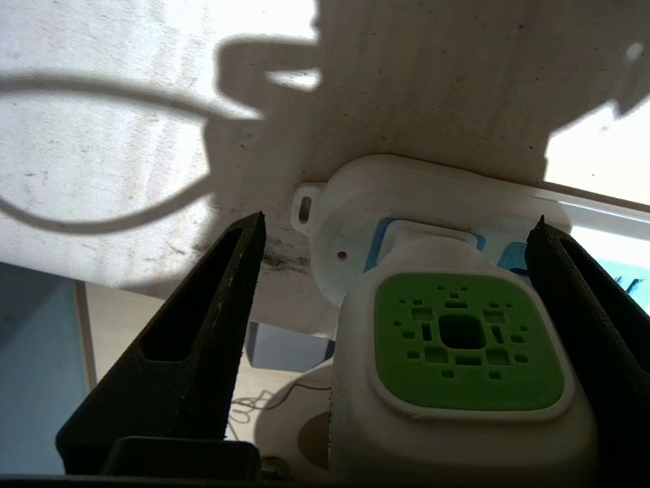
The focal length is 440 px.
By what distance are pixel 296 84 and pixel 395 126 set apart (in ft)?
0.132

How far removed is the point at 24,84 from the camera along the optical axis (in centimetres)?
16.4

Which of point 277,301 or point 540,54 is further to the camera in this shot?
point 277,301

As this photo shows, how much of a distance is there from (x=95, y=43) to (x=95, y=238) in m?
0.080

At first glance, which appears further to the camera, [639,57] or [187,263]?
[187,263]

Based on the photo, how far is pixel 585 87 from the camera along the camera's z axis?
0.157m

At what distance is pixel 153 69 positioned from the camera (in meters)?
0.161

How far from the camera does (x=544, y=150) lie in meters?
0.169

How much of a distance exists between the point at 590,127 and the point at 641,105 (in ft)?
0.061

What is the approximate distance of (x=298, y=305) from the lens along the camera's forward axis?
216 millimetres

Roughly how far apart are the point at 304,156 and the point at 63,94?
0.288 feet

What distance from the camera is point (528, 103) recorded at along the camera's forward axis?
0.532 ft

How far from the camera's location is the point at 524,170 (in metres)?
0.175

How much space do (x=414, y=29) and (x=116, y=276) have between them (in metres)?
0.165

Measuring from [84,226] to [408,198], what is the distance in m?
0.137

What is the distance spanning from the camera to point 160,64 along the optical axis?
16.0cm

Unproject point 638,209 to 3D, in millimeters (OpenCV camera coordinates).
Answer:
(133, -15, 176)

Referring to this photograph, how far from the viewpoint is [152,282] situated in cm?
21.2

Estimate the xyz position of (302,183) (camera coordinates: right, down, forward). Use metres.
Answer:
(-0.008, -0.025, 0.181)

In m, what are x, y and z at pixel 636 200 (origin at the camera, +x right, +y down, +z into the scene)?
(0.131, -0.018, 0.175)
